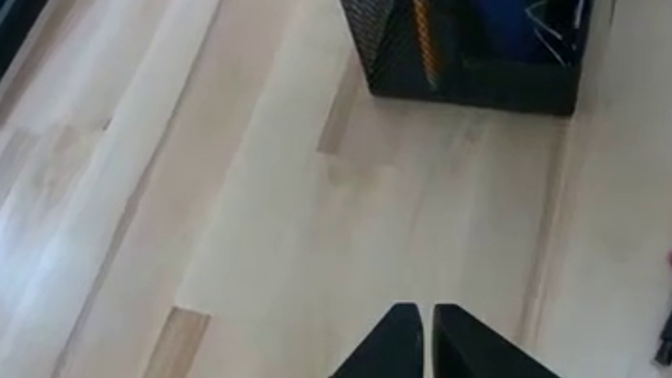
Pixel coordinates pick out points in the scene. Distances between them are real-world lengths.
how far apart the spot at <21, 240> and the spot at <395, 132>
About 8.3 inches.

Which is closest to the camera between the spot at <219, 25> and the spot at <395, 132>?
The spot at <395, 132>.

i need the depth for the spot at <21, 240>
About 13.5 inches.

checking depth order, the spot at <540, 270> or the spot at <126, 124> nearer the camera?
The spot at <540, 270>.

